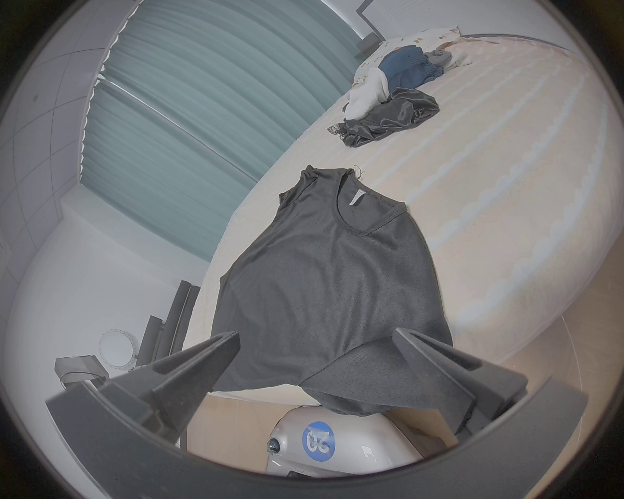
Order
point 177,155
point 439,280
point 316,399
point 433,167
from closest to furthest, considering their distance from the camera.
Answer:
1. point 439,280
2. point 316,399
3. point 433,167
4. point 177,155

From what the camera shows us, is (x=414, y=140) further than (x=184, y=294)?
No

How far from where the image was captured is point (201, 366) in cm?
5.4

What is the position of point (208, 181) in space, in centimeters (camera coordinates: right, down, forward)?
(-114.7, -75.1, 160.6)

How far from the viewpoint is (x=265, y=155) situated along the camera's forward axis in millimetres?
1502

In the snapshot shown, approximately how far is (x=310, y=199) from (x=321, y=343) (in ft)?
1.015

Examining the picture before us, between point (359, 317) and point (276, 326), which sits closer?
point (359, 317)

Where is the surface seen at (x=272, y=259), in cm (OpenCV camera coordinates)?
(-9.0, 2.3, 38.2)

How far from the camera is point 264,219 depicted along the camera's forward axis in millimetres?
621

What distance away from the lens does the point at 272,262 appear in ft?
1.237

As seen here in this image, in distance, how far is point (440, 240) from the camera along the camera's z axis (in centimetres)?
14.5

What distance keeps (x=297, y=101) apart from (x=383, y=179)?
4.991ft

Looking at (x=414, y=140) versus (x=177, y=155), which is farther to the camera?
(x=177, y=155)

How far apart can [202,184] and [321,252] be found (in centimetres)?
197.9

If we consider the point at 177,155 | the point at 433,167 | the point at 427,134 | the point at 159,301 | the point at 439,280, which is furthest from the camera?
the point at 159,301

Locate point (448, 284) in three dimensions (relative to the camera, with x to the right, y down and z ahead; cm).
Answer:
(12.2, 3.1, 12.3)

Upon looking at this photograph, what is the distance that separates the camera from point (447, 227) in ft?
0.472

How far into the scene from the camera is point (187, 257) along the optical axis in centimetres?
222.6

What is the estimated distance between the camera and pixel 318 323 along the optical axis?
8.08 inches

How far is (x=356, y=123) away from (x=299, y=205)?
0.245 meters

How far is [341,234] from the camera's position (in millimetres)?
259

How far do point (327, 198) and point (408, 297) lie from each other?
257 millimetres

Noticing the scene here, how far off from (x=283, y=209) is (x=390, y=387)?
44.9 centimetres
